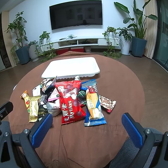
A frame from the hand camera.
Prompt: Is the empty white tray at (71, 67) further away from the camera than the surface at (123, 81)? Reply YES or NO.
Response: YES

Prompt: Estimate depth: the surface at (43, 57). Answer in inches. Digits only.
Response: 83

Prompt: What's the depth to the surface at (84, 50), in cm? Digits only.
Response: 212

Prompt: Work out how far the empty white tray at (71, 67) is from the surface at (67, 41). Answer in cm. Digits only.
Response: 190

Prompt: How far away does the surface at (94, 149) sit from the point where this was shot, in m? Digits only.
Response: 0.16

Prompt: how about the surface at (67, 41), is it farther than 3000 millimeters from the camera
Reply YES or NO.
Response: NO

